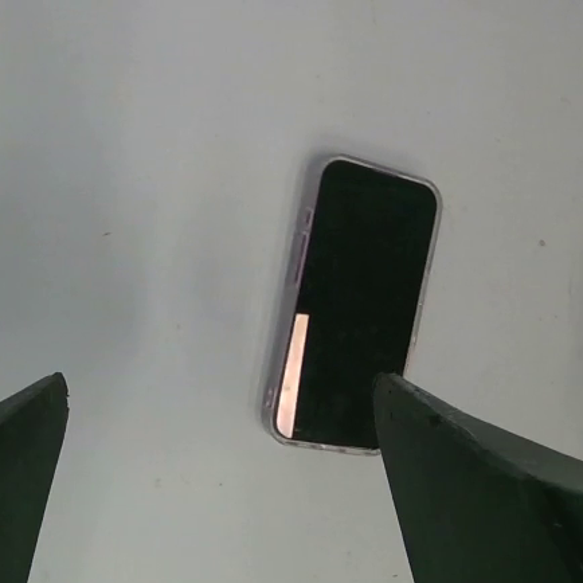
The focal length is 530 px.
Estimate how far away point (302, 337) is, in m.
0.27
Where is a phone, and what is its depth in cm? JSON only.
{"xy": [368, 223], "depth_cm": 27.4}
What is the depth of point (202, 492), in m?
0.27
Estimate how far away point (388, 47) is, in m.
0.28
